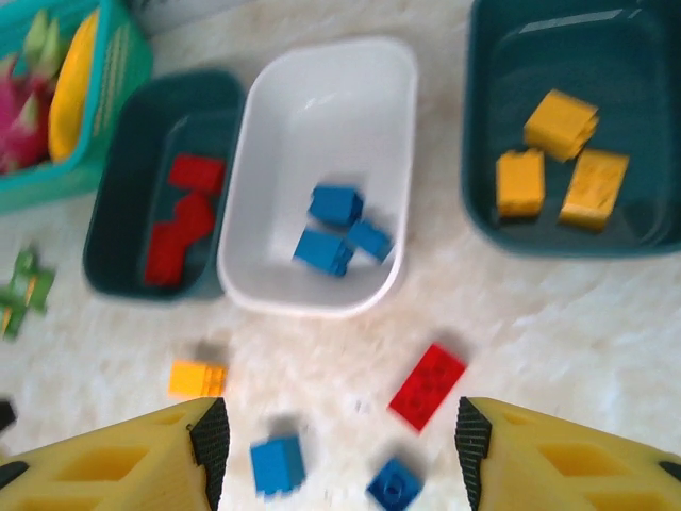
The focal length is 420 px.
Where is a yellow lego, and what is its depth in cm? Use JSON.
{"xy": [561, 125], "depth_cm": 32.2}
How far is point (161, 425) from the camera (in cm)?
7.6
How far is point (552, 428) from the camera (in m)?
0.073
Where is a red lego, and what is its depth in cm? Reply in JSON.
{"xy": [438, 369], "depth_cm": 32.3}
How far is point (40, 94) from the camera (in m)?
0.525
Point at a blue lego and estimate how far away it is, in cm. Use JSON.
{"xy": [275, 458], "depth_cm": 34.0}
